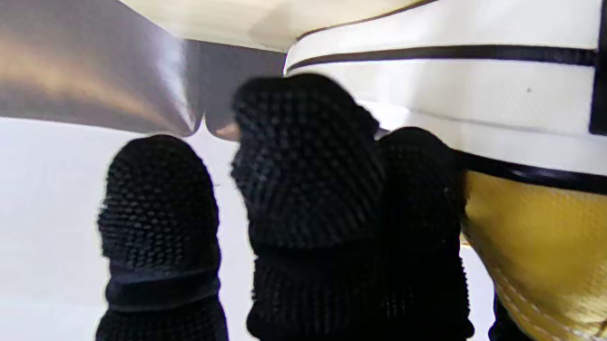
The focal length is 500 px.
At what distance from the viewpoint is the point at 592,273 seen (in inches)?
3.41

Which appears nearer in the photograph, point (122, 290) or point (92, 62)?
point (122, 290)

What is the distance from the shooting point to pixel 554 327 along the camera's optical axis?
0.302 ft

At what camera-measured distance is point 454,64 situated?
0.319ft

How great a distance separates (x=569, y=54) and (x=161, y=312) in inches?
3.65

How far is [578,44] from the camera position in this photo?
0.260 ft

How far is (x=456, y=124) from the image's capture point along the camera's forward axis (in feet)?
0.324

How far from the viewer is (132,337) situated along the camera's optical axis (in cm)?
10.6

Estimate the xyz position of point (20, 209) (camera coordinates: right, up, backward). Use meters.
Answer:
(-0.155, -0.022, -0.306)

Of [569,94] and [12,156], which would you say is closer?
[569,94]

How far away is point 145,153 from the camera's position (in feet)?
0.329

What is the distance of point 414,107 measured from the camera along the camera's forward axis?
108mm

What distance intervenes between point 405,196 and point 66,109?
0.856ft

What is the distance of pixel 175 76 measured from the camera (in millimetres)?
310

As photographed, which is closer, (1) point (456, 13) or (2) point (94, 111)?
(1) point (456, 13)

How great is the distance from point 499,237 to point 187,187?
0.063m

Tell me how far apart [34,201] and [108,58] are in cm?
9.1

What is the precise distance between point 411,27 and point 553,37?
3.2 centimetres

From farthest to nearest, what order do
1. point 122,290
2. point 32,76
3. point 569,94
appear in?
point 32,76 > point 122,290 > point 569,94

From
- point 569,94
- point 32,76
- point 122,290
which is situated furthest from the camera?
point 32,76

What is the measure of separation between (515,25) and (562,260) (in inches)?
1.80

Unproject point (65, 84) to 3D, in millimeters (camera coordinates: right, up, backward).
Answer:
(-129, 47, -301)

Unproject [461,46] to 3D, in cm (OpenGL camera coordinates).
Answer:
(3.1, 2.5, -9.5)
